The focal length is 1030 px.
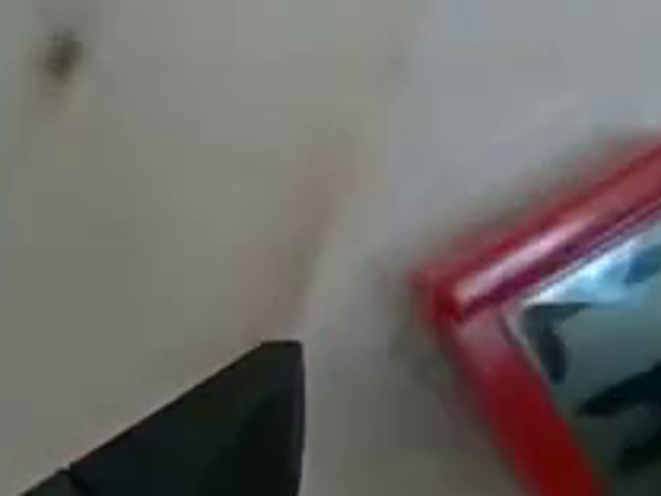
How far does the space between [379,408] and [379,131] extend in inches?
1.22

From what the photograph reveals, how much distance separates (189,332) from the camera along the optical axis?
0.115 meters

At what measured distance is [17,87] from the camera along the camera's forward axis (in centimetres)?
11.4

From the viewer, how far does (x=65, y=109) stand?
0.374 ft

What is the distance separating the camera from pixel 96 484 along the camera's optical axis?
0.075 metres

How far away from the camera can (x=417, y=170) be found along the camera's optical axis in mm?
117

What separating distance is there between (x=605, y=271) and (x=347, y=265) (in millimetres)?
29

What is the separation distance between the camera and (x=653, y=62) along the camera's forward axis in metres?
0.118

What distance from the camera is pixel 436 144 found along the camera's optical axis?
117 mm

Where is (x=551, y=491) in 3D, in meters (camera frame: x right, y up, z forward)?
(0.023, -0.025, 0.106)

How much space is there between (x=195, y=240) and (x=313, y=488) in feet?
0.099

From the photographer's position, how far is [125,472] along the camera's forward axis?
0.251ft

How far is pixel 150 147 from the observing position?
0.115 metres

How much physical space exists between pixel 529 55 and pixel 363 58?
0.019 m

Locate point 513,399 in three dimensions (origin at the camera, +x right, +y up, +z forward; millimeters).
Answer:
(19, -15, 105)

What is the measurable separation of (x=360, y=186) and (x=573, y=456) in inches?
1.47

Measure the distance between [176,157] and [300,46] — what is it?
18mm

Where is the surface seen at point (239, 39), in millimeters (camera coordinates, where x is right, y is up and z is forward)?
(-10, 23, 115)
